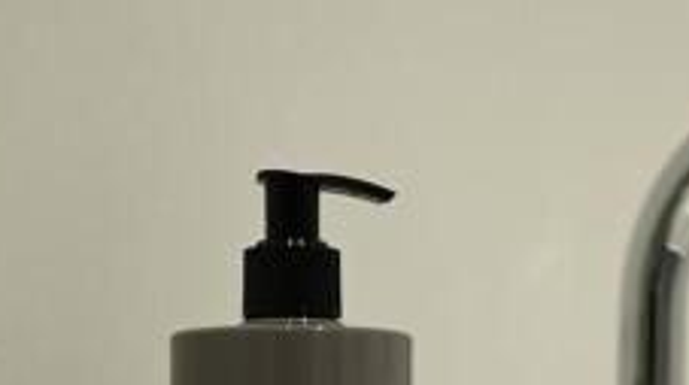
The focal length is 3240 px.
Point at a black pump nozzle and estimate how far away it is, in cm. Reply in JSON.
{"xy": [298, 247], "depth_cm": 99.9}
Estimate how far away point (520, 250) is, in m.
1.215
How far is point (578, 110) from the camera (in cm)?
123.8
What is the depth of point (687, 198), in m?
1.152
